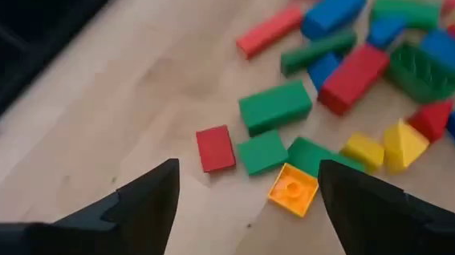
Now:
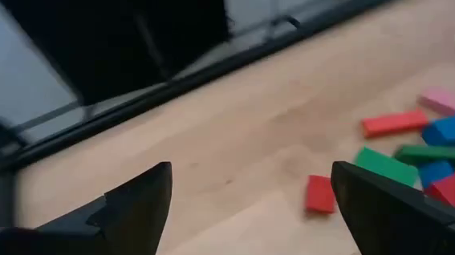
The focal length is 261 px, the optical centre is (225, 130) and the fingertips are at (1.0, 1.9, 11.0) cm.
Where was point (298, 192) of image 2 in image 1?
[194, 156]
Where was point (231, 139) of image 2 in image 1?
[99, 126]
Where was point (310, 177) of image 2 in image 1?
[198, 134]
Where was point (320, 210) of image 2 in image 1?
[221, 168]
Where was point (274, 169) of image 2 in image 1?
[159, 140]
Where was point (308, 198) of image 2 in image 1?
[203, 160]
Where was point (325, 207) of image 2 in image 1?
[224, 163]
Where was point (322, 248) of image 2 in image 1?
[238, 206]
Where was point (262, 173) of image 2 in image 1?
[147, 152]
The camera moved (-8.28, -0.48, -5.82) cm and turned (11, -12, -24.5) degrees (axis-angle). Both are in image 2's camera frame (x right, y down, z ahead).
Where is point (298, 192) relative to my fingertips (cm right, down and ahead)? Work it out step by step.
Match in image 1: (194, 156)
Lens distortion: small
Without the rotation = (194, 156) rotated by (-11, 12, 24.5) degrees = (228, 202)
Parallax in x = 228 − 298 = -70 px
Pixels from centre = 228 − 225 = 3 px
Depth = (focal length × move right − pixels from centre × move ahead) ÷ parallax = (261 × (-8.28) − 3 × (-5.82)) ÷ (-70) = (-2161.08 − (-17.46)) ÷ (-70) = -2143.62 ÷ (-70) = 30.6 cm
Right of the camera = (x − centre x) × depth ÷ focal length = (298 − 225) × 30.6 ÷ 261 = 8.6 cm
Down from the camera = (y − centre y) × depth ÷ focal length = (192 − 130) × 30.6 ÷ 261 = 7.3 cm
From the fingertips = (right, down, depth) − fingertips = (8.6, 7.3, 30.6) − (1.0, 1.9, 11.0) = (7.6, 5.4, 19.6) cm
Would closing now pinch that exact spot? no
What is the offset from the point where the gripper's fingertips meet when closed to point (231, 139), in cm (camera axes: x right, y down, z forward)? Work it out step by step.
Match in image 1: (99, 126)
Lens distortion: small
Without the rotation = (99, 126) rotated by (-11, 12, 24.5) degrees = (162, 136)
Parallax in x = 162 − 231 = -69 px
Pixels from centre = 162 − 225 = -63 px
Depth = (focal length × move right − pixels from centre × move ahead) ÷ parallax = (261 × (-8.28) − (-63) × (-5.82)) ÷ (-69) = (-2161.08 − 366.66) ÷ (-69) = -2527.74 ÷ (-69) = 36.6 cm
Right of the camera = (x − centre x) × depth ÷ focal length = (231 − 225) × 36.6 ÷ 261 = 0.8 cm
Down from the camera = (y − centre y) × depth ÷ focal length = (139 − 130) × 36.6 ÷ 261 = 1.3 cm
From the fingertips = (right, down, depth) − fingertips = (0.8, 1.3, 36.6) − (1.0, 1.9, 11.0) = (-0.2, -0.6, 25.6) cm
Would closing now pinch that exact spot? no
